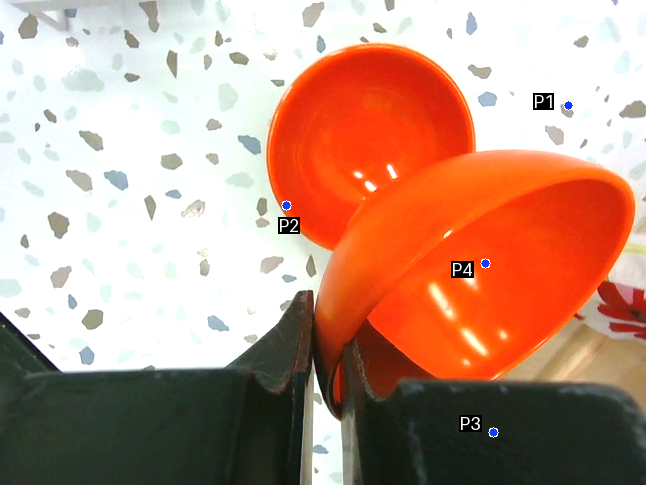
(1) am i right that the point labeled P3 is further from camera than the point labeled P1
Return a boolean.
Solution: False
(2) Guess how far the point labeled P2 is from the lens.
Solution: Roughly 21.7 cm.
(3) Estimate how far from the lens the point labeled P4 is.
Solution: Roughly 17.1 cm.
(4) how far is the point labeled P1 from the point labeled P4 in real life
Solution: Roughly 22.9 cm.
